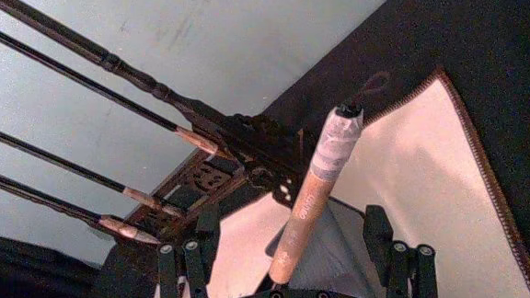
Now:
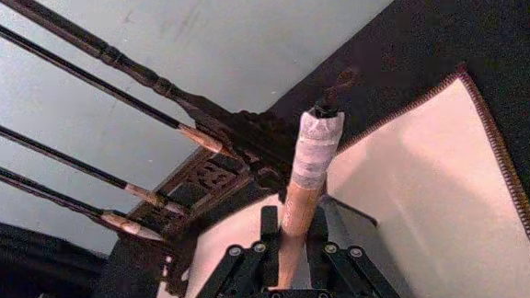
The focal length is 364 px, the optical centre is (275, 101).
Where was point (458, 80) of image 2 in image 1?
[437, 81]
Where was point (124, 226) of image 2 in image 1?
[121, 230]
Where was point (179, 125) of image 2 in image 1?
[177, 128]
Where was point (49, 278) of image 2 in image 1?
[41, 290]
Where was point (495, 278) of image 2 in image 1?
[472, 258]
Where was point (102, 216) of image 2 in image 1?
[100, 221]
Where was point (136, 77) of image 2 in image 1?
[136, 83]
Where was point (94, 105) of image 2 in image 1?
[89, 113]
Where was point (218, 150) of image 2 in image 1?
[214, 151]
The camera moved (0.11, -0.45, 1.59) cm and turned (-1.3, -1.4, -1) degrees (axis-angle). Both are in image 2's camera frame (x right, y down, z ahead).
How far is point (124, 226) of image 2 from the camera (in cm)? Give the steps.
Same point in image 1: (121, 230)
Lens distortion: small
Without the rotation = (121, 230) rotated by (1.3, 1.4, 1) degrees = (130, 217)
Shift in y = 217 - 226 = -9 px, too small to triangulate
Estimated depth ~ 40.5 cm
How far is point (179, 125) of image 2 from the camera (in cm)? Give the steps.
Same point in image 1: (177, 128)
Lens distortion: small
Without the rotation = (177, 128) rotated by (1.3, 1.4, 1) degrees = (186, 118)
Shift in x = 186 - 179 = 7 px, too small to triangulate
Estimated depth ~ 27.4 cm
